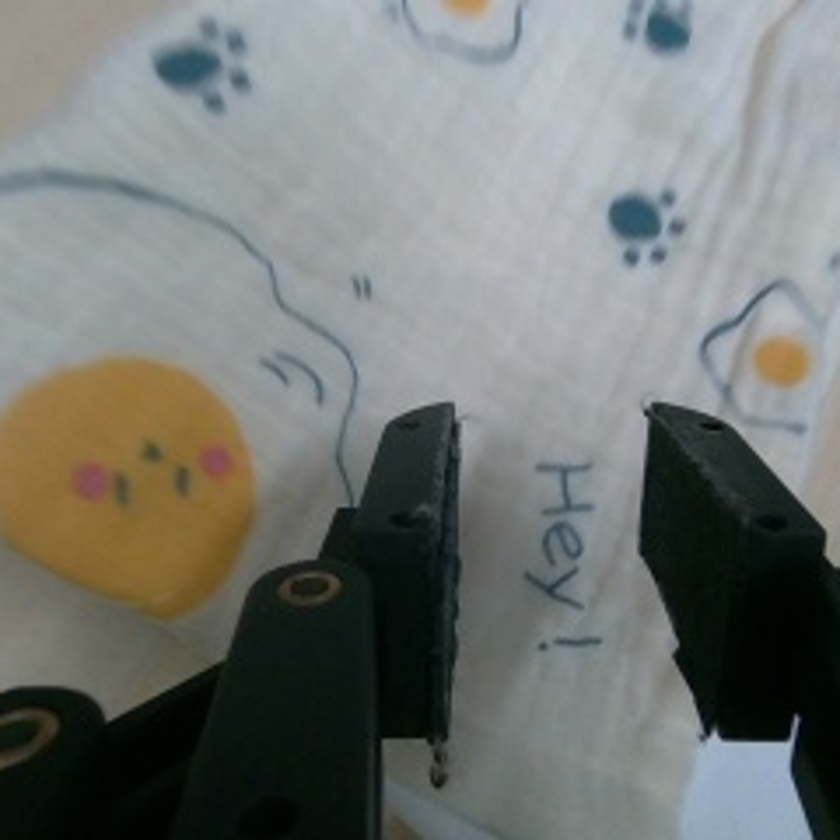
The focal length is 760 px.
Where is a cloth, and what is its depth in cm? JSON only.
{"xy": [355, 211], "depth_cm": 14.3}
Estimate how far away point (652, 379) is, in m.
0.149
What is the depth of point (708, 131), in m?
0.165
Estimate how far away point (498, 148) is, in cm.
15.3
